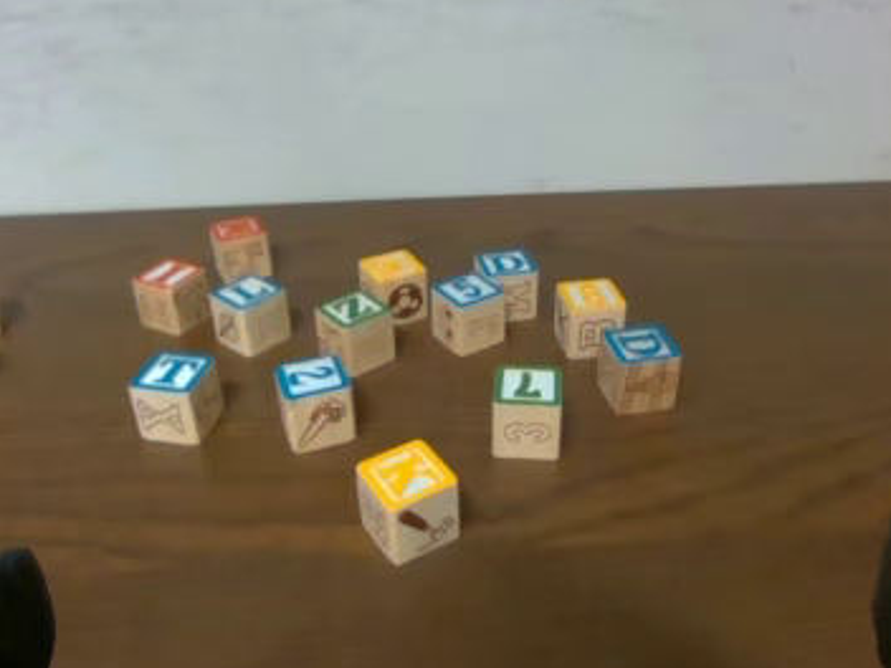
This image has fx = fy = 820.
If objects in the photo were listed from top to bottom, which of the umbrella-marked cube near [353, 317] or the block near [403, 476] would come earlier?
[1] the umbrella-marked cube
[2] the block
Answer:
[1]
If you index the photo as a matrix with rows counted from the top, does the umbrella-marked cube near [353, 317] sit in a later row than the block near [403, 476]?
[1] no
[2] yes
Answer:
[1]
